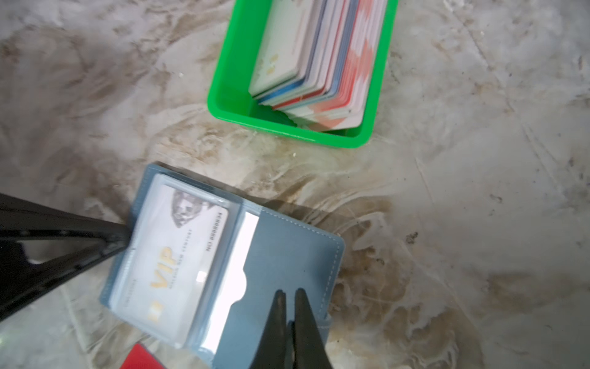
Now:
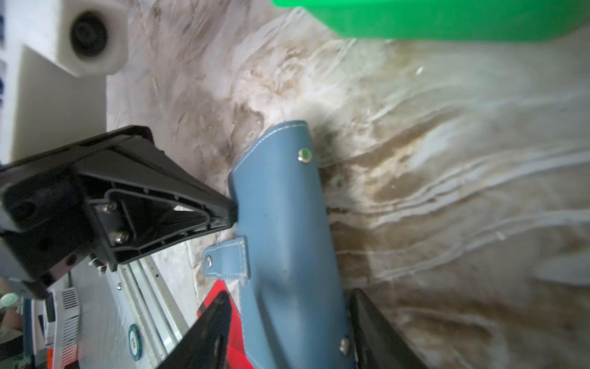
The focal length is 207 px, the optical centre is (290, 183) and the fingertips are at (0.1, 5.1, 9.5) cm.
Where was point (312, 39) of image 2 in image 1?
[226, 125]
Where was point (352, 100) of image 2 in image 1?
[259, 167]
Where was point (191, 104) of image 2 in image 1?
[81, 161]
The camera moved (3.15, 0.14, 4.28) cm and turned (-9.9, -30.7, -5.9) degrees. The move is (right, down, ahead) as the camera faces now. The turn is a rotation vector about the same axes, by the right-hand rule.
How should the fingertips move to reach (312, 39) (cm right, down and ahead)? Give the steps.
In image 1: (226, 125)
Lens distortion: small
Without the rotation = (226, 125) rotated by (9.9, 30.7, 5.9) degrees = (348, 83)
Shift in y = 83 − 39 = 44 px
Pixels from centre = 83 − 183 = -100 px
Depth = (focal length × move down − pixels from centre × move ahead) / shift = (207 × 0.14 − (-100) × 4.28) / 44 = (28.98 − (-428)) / 44 = 456.98 / 44 = 10.4 cm
Right of the camera ≈ 1.1 cm
Down from the camera ≈ -6.7 cm
Offset = (right, down, depth) − fingertips = (1.1, -6.7, 10.4) − (0.1, 5.1, 9.5) = (1.0, -11.8, 0.9) cm
Would closing now pinch that exact spot? no
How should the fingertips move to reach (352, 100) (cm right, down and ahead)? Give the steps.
In image 1: (259, 167)
Lens distortion: small, but non-square pixels can throw off triangulation
Depth ≈ 9.9 cm
Right of the camera ≈ 2.9 cm
Down from the camera ≈ -3.7 cm
Offset = (right, down, depth) − fingertips = (2.9, -3.7, 9.9) − (0.1, 5.1, 9.5) = (2.8, -8.8, 0.4) cm
Would closing now pinch that exact spot? no
